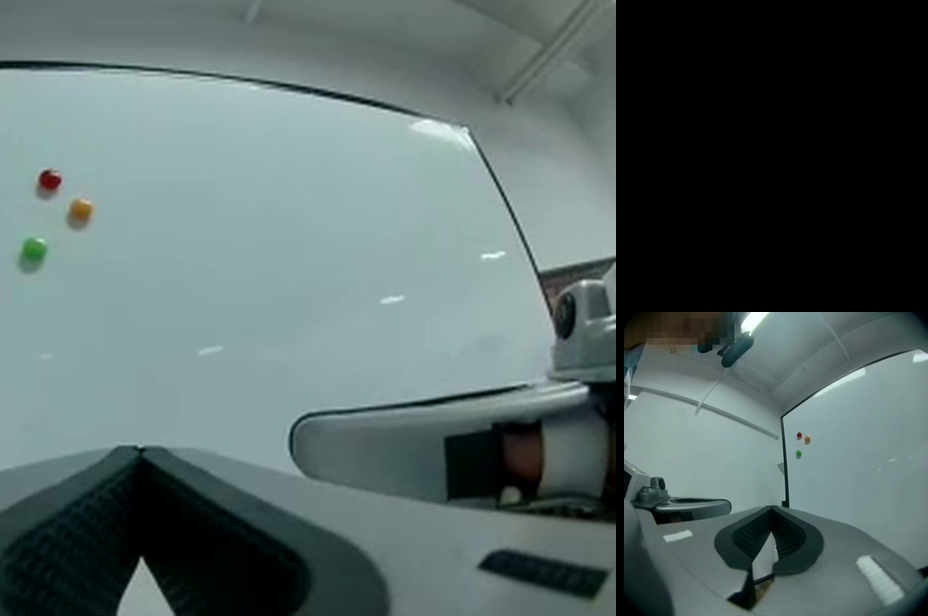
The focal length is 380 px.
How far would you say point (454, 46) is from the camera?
101.53 inches

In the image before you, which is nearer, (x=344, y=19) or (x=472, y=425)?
(x=472, y=425)

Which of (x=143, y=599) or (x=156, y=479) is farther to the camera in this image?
(x=143, y=599)

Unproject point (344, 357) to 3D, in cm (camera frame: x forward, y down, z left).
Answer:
(54.5, 6.6, -5.0)

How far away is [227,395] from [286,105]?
1.712 feet

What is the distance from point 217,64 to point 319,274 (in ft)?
4.81

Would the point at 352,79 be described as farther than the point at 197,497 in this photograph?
Yes

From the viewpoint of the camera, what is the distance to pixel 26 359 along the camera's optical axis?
31.6 cm

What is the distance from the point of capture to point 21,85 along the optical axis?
0.39 m

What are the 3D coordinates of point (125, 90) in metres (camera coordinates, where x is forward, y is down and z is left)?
(0.484, -0.337, 0.253)

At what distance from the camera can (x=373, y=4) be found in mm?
2013

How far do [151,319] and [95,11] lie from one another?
183.2 cm

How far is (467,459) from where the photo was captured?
0.11 meters

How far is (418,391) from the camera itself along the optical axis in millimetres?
606

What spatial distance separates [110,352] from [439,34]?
301.5 centimetres

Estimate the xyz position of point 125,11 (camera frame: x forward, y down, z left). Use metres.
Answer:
(1.389, -1.446, 0.743)

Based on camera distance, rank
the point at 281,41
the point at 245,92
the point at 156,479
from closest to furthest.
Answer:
the point at 156,479, the point at 245,92, the point at 281,41

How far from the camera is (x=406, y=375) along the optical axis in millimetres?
600

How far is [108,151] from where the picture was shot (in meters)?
0.44

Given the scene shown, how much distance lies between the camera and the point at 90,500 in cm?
7.1

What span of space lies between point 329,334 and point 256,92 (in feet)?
1.44

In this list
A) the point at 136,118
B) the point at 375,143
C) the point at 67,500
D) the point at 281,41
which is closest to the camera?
the point at 67,500

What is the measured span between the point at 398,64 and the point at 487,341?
7.260 ft
